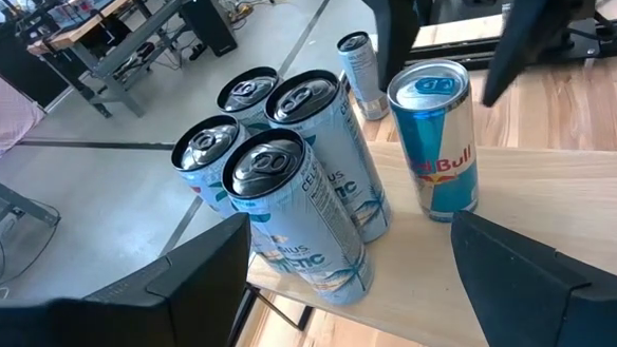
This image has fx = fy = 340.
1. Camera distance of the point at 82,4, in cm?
Its depth is about 290.6 cm.
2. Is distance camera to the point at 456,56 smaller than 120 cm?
Yes
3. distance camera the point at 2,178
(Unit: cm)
That's 353.4 cm.
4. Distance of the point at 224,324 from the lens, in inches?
Estimated at 3.4 in.
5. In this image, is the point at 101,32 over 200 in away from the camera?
No
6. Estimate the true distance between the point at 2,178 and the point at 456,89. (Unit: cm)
Around 461.7 cm.
